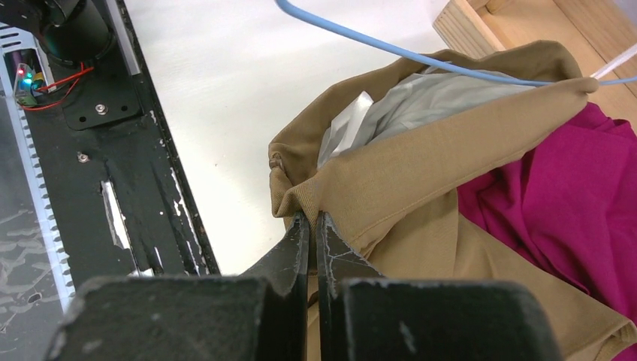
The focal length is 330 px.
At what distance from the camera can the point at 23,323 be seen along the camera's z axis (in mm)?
282

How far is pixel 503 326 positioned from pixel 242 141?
354 mm

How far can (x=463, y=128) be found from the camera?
7.36 inches

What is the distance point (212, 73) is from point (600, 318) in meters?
0.43

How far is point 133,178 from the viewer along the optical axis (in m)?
0.33

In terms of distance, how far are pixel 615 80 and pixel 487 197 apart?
29.8cm

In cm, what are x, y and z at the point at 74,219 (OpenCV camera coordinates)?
(-23.3, 3.7, 30.9)

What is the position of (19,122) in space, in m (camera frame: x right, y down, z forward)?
(-0.298, -0.059, 0.323)

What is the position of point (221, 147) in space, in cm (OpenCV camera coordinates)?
(-10.5, -3.7, 35.8)

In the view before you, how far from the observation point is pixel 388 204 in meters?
0.17

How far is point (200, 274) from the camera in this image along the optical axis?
322 mm

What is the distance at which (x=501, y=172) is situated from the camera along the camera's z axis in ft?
1.15

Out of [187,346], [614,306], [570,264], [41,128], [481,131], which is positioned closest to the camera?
[187,346]

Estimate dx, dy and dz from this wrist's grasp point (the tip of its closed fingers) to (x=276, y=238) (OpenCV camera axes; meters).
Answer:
(-0.041, 0.043, 0.196)

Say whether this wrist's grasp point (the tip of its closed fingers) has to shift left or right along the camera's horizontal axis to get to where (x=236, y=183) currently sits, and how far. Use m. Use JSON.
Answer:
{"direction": "left", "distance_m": 0.085}

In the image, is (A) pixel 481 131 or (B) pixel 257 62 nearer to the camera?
(A) pixel 481 131

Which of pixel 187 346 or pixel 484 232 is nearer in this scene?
pixel 187 346

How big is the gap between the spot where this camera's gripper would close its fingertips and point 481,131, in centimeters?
11.7

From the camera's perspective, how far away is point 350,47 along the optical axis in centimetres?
42.3

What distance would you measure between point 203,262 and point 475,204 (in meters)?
0.30

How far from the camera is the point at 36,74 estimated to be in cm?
33.4

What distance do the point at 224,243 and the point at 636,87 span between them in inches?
24.97

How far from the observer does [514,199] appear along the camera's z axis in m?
0.33

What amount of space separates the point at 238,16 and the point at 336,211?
0.35 m

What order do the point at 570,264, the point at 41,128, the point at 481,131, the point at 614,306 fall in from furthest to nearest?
1. the point at 41,128
2. the point at 570,264
3. the point at 614,306
4. the point at 481,131

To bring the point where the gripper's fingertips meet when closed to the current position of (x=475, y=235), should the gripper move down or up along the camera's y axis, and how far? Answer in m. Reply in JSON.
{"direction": "down", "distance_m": 0.030}

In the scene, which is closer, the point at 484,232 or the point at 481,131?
the point at 481,131
